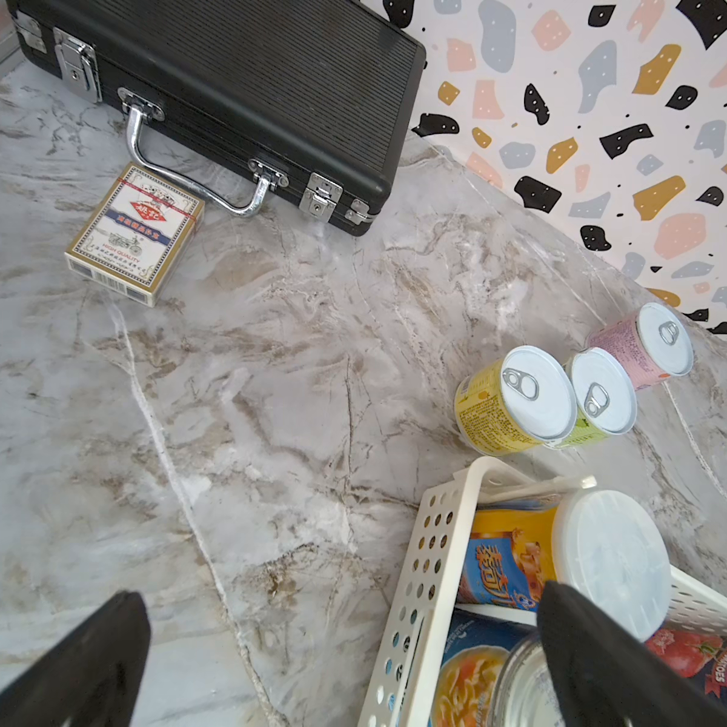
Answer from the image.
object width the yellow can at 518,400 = 0.095 meters
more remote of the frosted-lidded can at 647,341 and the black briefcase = The frosted-lidded can
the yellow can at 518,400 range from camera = 0.314 meters
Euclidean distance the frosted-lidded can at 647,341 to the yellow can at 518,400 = 0.191 meters
